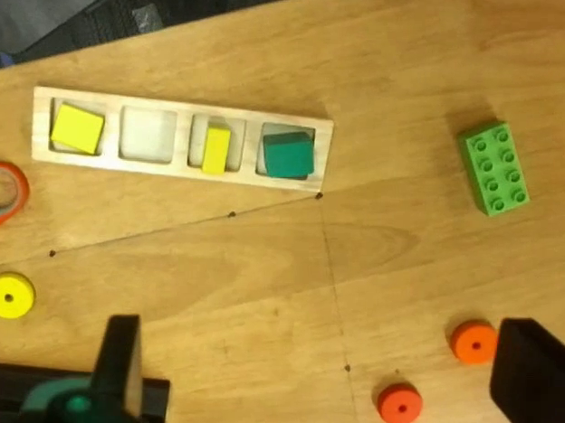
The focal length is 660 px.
Question: What's the camera's distance to the wooden tray, in metres?
Answer: 0.488 meters

Question: What's the camera's distance to the green brick, in metres?
Answer: 0.486 meters

Question: What would the green brick measure tip to tip, in metres?
Answer: 0.068 meters

